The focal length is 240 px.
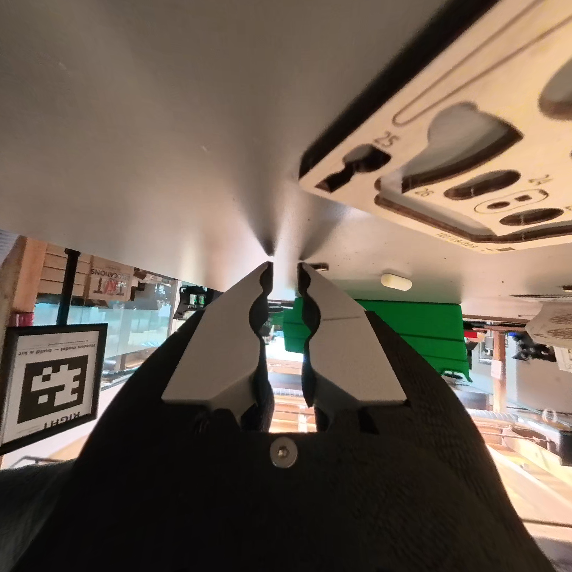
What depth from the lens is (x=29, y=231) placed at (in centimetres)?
13.3

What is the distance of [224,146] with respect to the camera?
0.050m

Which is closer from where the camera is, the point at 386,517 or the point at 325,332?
the point at 386,517

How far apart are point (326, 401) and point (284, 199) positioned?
0.061m

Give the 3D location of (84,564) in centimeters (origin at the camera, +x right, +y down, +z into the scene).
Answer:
(-3.1, 4.3, 3.7)

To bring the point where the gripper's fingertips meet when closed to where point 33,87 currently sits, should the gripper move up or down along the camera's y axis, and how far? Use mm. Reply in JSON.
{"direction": "up", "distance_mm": 19}

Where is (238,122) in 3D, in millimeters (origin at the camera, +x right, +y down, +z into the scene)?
(-9, -29, 43)

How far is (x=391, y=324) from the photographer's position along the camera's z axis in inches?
14.81

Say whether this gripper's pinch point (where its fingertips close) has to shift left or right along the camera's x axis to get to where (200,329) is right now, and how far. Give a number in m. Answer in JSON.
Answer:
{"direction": "left", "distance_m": 0.031}

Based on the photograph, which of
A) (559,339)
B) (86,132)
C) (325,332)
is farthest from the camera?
(559,339)

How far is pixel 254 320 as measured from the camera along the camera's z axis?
0.096 m

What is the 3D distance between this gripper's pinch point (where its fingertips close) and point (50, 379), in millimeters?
894

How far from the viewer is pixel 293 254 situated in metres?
0.137

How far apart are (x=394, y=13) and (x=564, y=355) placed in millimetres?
404

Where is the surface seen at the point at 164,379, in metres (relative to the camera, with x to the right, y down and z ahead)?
(-0.035, 0.027, 0.069)

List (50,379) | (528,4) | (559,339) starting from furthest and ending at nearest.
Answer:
(50,379)
(559,339)
(528,4)

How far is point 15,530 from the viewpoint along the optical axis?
0.724ft

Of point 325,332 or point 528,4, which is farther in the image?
point 325,332

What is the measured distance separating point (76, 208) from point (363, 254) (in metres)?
0.126

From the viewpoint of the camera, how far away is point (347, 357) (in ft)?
0.250

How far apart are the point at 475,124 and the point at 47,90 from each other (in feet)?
0.232

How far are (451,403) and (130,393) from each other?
3.39 inches

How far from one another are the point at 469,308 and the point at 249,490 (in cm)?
48.6

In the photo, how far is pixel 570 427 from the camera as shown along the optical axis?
416.9cm

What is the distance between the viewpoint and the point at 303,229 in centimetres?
9.5

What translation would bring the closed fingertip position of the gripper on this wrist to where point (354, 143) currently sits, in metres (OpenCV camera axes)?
(0.013, -0.012, -0.110)

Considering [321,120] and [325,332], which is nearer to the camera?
[321,120]
